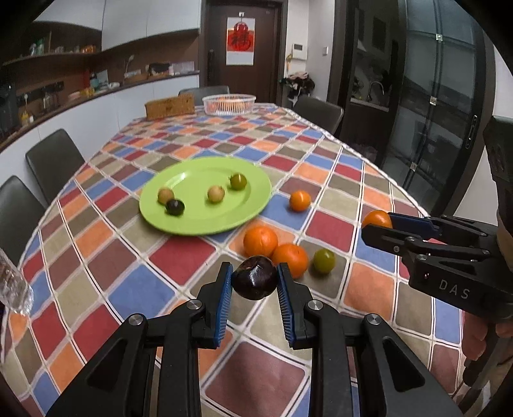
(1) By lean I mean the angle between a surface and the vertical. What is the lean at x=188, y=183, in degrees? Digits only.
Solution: 88
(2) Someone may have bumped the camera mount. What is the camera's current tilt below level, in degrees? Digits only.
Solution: 39
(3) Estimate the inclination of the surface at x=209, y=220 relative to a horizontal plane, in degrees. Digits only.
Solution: 19
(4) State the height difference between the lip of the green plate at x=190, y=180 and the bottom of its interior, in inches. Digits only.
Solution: 0.6
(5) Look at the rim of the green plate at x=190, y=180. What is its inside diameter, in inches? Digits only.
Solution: 7.7
